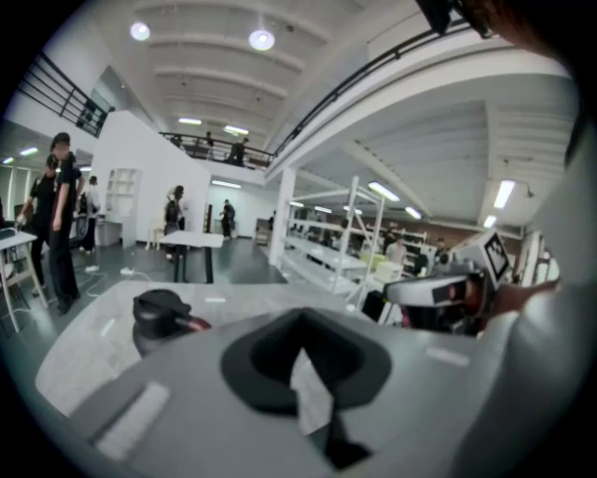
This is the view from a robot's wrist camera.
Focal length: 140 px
For the point at (x=262, y=217) versus the point at (x=171, y=224), closer to the camera is the point at (x=171, y=224).
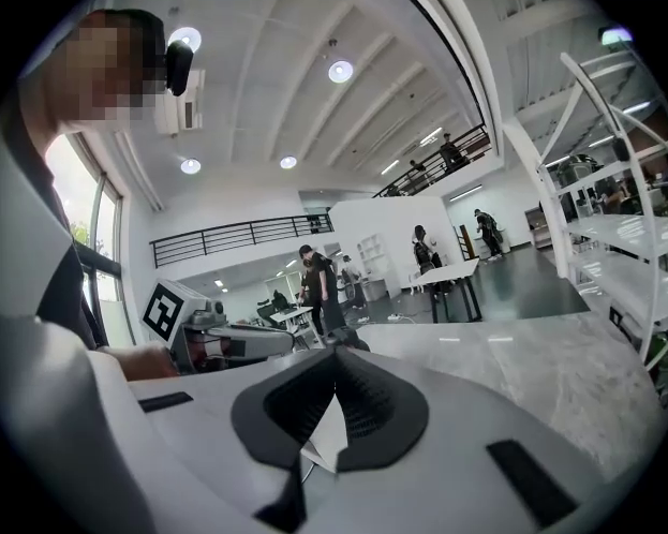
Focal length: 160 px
For the point at (x=286, y=258) versus the point at (x=370, y=295), closer to the camera is the point at (x=370, y=295).
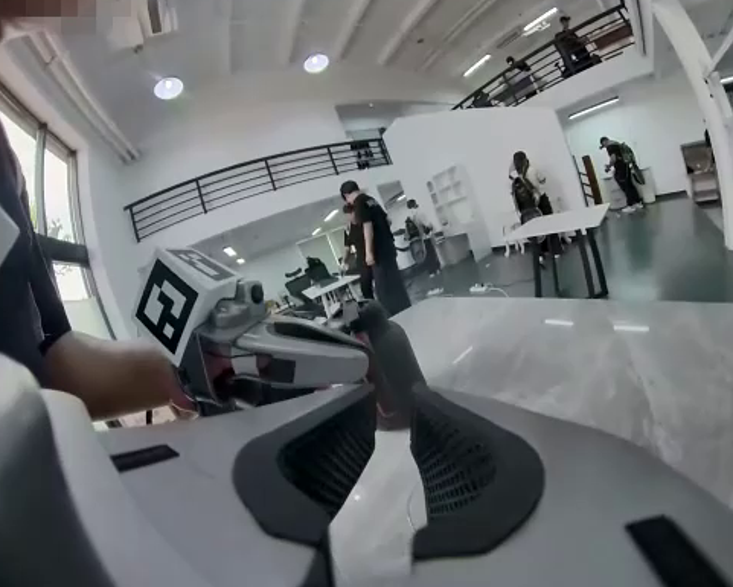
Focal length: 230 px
For the point at (x=465, y=275) versus the point at (x=462, y=256), closer to the camera is the point at (x=465, y=275).
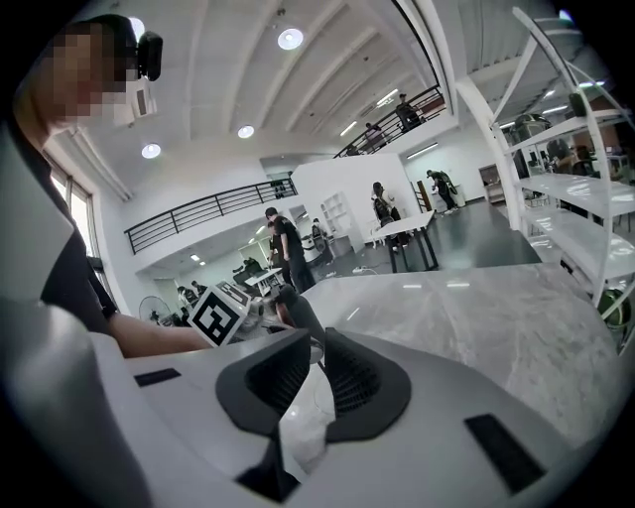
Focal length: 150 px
For the point at (x=432, y=159) versus the point at (x=437, y=267), closer to the camera is the point at (x=437, y=267).
